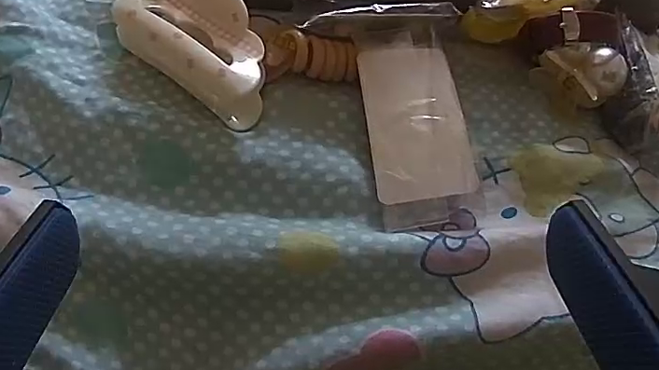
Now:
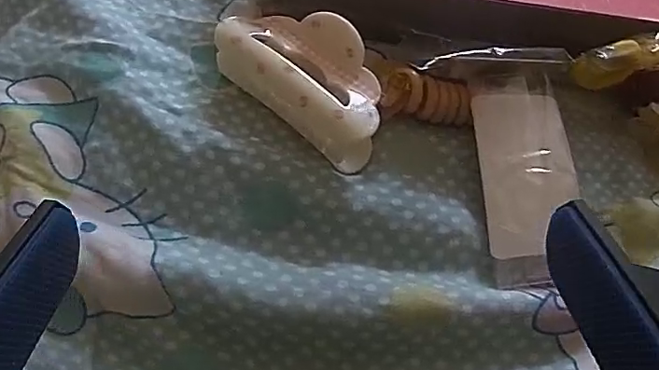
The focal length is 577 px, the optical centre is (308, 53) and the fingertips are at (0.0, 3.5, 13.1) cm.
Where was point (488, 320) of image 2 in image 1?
[376, 262]
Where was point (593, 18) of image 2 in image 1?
out of view
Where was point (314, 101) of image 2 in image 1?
[199, 62]
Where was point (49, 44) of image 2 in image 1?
out of view
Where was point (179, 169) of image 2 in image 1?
[81, 133]
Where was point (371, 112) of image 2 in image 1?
[253, 69]
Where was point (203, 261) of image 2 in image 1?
[102, 214]
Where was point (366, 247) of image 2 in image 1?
[257, 198]
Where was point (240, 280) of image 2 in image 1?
[135, 230]
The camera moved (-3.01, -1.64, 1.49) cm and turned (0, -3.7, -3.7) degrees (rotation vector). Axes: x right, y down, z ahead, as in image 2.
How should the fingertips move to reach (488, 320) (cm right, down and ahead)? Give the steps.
Same point in image 1: (376, 262)
Lens distortion: too large to triangulate
Estimated depth ~ 17.4 cm
Right of the camera ~ 6.1 cm
Down from the camera ~ 9.1 cm
Offset = (right, down, depth) - fingertips = (6.1, 9.1, 17.4) - (0.0, 3.5, 13.1) = (6.1, 5.6, 4.3) cm
Between the fingers? no
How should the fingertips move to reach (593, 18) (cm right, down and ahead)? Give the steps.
Same point in image 1: out of view, so can't triangulate
Estimated depth ~ 24.8 cm
Right of the camera ~ 13.4 cm
Down from the camera ~ -1.7 cm
Offset = (right, down, depth) - fingertips = (13.4, -1.7, 24.8) - (0.0, 3.5, 13.1) = (13.4, -5.2, 11.7) cm
Between the fingers? no
